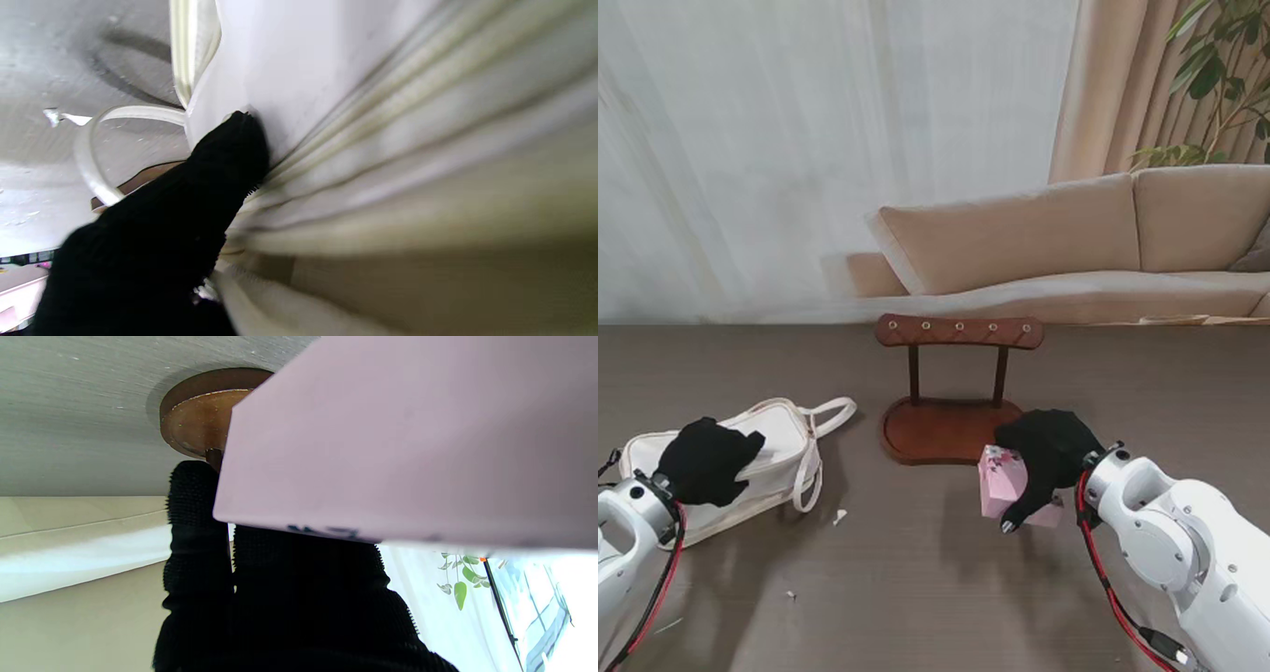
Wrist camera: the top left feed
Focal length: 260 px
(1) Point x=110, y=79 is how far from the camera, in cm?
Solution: roughly 13.6 centimetres
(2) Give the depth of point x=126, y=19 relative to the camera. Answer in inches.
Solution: roughly 4.1 inches
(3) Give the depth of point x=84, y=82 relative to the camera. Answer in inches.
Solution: roughly 5.3 inches
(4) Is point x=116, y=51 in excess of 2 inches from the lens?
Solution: yep
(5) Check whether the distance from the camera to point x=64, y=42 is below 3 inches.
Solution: nope
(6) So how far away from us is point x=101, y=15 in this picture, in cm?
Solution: roughly 10.0 centimetres
